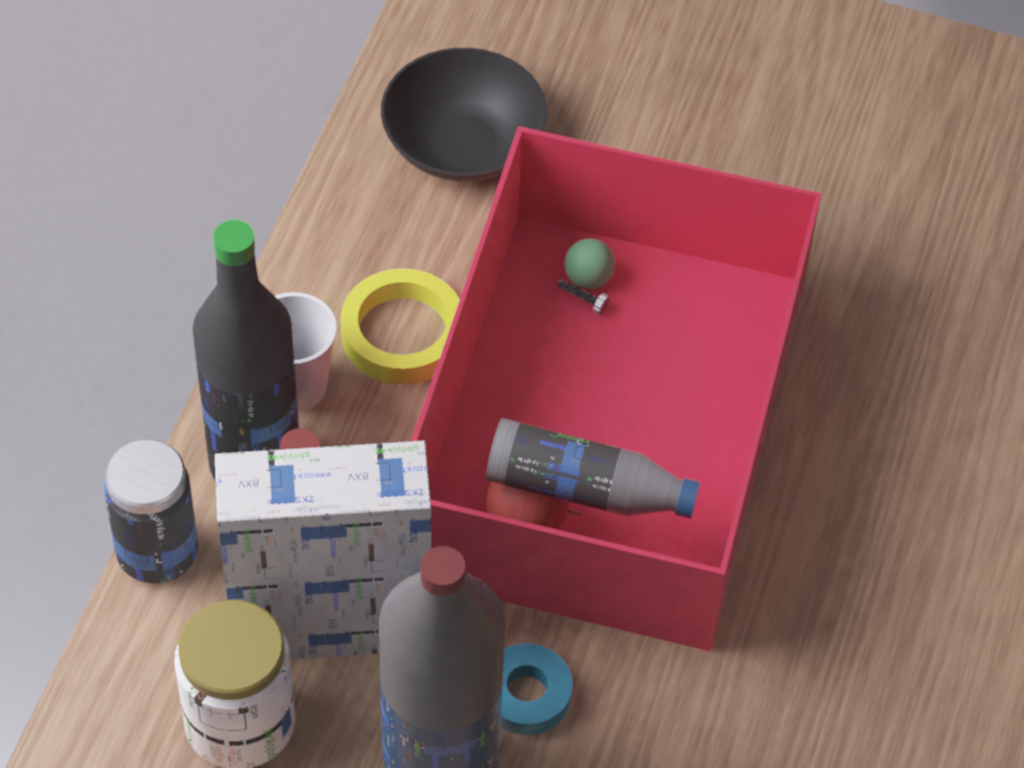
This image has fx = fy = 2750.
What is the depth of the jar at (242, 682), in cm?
199.6
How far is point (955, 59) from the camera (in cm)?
252.9
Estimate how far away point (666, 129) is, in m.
2.473
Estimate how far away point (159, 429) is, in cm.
331.1
